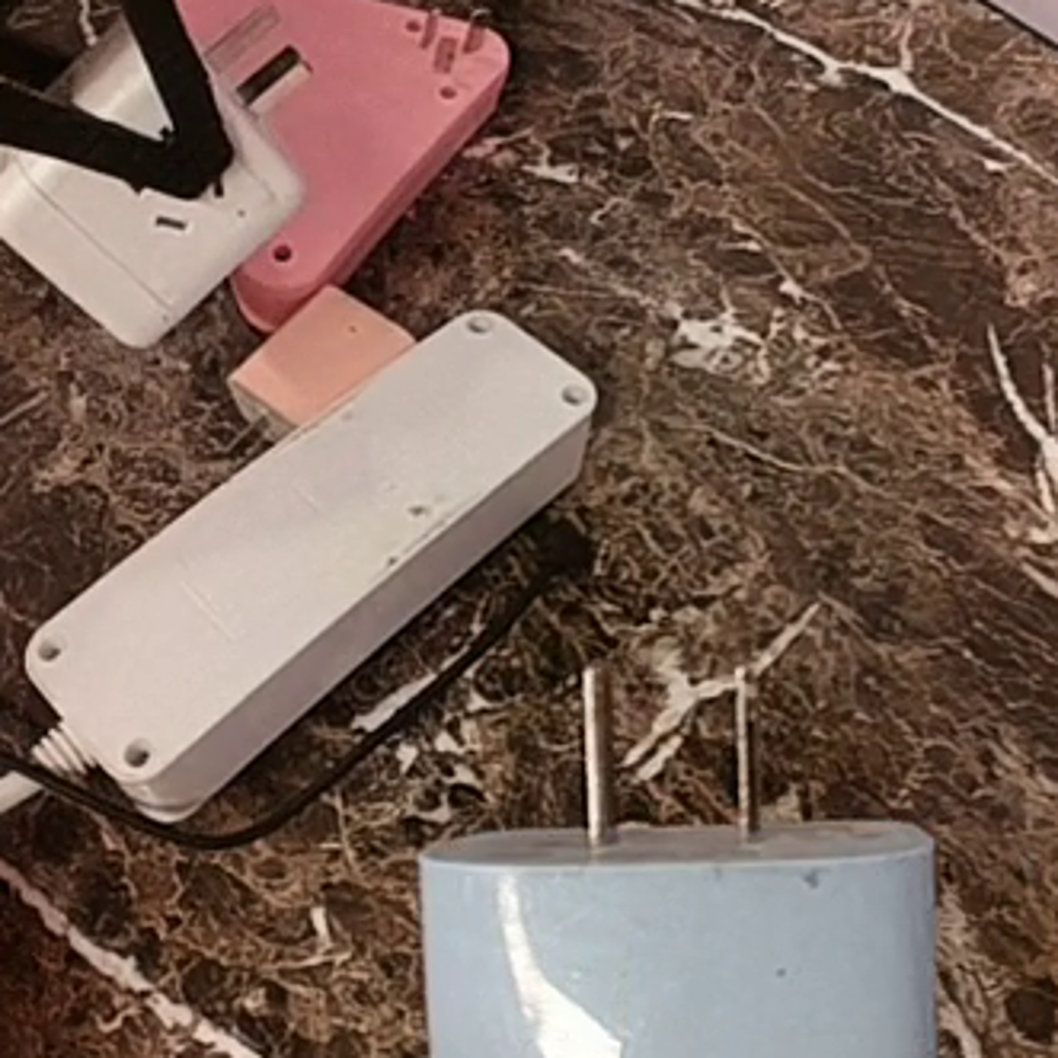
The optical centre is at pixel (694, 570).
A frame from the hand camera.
<question>From the gripper camera's point of view, where exactly is the white power strip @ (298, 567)? Please answer with x, y, z in inches using the axes x right, y down, z forward.</question>
<answer>-3.6, 0.0, 9.7</answer>
